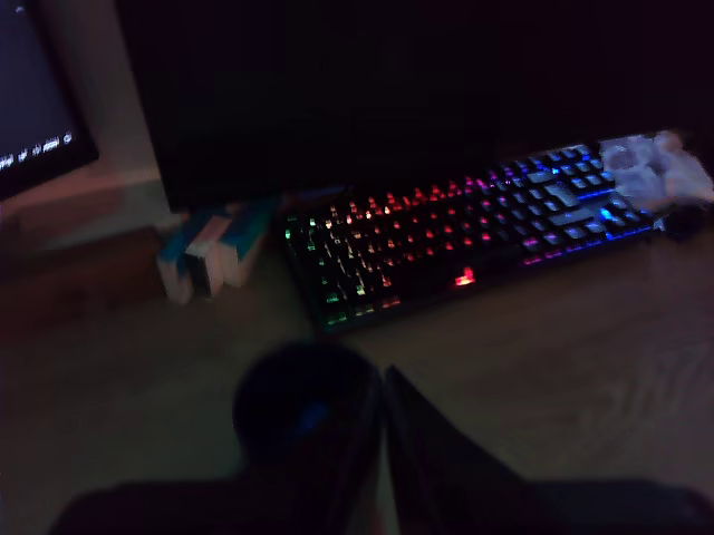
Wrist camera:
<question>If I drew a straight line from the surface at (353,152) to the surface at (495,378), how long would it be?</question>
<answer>8.1 inches</answer>
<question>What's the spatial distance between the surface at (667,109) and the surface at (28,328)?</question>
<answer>22.1 inches</answer>
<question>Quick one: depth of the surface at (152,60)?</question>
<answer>11.0 inches</answer>
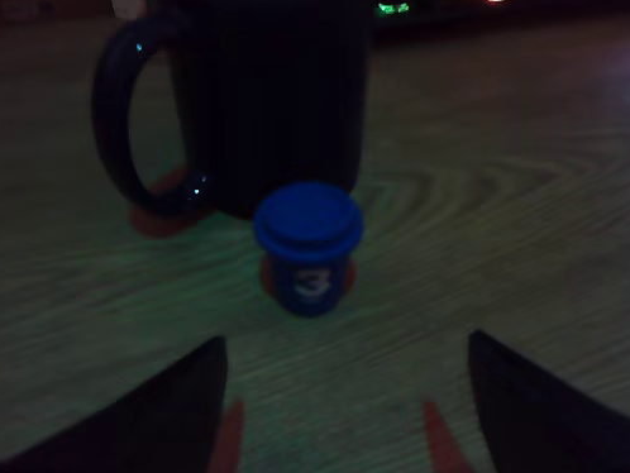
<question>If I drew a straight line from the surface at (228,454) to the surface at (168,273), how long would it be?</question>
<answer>3.1 inches</answer>
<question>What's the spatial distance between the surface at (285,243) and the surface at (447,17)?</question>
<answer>9.4 inches</answer>
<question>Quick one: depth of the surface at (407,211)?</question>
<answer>9.8 inches</answer>
